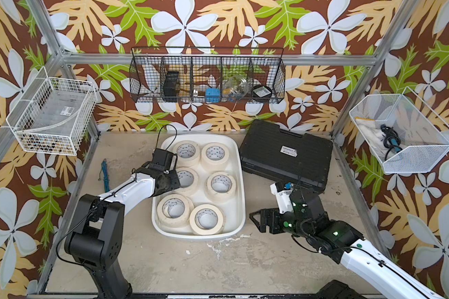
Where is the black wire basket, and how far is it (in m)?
(167, 79), 1.015 m
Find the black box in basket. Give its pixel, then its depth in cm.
(171, 80), 101.8 cm
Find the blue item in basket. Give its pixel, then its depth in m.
(213, 95), 0.969 m
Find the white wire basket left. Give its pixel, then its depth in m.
(50, 112), 0.805 m
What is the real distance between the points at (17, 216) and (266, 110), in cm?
103.3
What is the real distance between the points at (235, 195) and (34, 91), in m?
0.773
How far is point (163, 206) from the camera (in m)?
0.907
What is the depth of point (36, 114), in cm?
78.2
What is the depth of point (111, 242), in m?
0.484
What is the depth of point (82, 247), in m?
0.487
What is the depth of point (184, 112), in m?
1.189
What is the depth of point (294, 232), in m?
0.655
